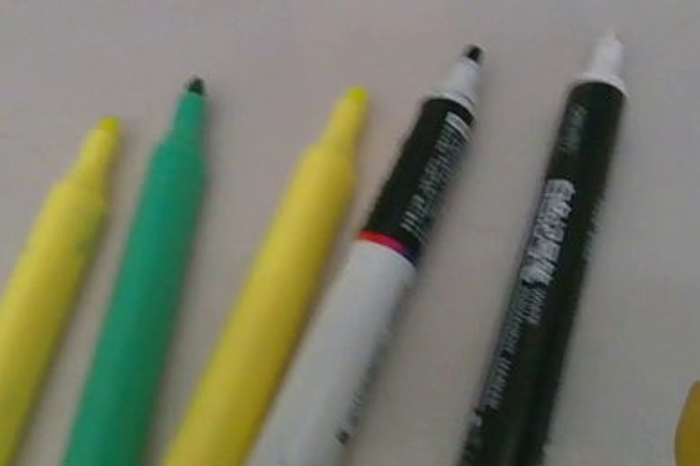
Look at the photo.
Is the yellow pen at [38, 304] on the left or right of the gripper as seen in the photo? left
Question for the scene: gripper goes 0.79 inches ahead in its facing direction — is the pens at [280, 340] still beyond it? Yes.
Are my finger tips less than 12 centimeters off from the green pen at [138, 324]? Yes.
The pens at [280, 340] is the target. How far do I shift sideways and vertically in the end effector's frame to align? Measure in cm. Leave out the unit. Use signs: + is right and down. [-0.9, 2.7]
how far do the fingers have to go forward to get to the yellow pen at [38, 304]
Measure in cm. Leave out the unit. 5.8
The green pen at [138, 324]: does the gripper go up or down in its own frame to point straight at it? down
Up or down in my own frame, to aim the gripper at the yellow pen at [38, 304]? down
